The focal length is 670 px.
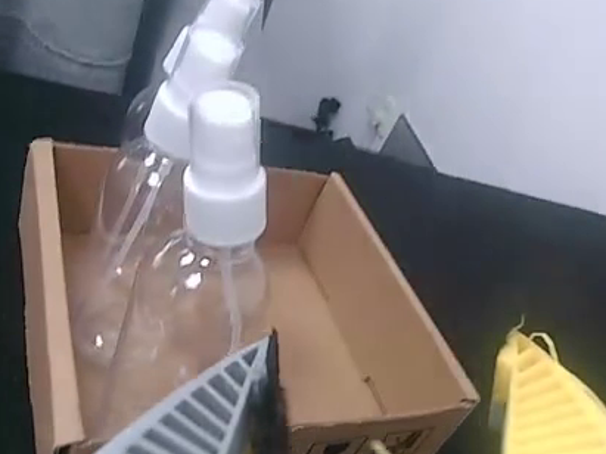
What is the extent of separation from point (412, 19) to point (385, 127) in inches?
10.31

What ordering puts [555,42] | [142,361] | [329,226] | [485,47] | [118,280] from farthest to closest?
[485,47] → [555,42] → [329,226] → [118,280] → [142,361]

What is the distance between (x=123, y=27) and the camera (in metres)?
0.583

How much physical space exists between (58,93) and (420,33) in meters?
1.230

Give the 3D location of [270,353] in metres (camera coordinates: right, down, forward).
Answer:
(-0.006, 0.024, 0.126)

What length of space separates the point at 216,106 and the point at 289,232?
213 millimetres

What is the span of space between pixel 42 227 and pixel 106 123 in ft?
0.594

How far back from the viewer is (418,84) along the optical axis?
60.16 inches

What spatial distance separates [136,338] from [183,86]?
3.38 inches

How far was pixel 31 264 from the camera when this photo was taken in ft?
0.903

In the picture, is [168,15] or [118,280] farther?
[168,15]

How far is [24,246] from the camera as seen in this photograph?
30.9 cm

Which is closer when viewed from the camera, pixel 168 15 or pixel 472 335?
pixel 472 335

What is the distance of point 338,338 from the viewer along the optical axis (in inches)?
13.58

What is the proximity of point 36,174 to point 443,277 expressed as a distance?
253mm

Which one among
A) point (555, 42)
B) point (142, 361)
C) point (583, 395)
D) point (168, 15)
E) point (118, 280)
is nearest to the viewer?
point (583, 395)

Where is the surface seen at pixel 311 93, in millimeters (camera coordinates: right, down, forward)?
(26, -388, 1946)

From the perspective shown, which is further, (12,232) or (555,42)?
(555,42)

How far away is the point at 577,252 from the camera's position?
0.527 metres

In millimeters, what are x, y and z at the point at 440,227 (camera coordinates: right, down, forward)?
(99, 1, 476)

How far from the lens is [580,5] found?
3.504 ft

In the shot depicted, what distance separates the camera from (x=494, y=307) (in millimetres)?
423

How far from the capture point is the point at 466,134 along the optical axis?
1.333 metres
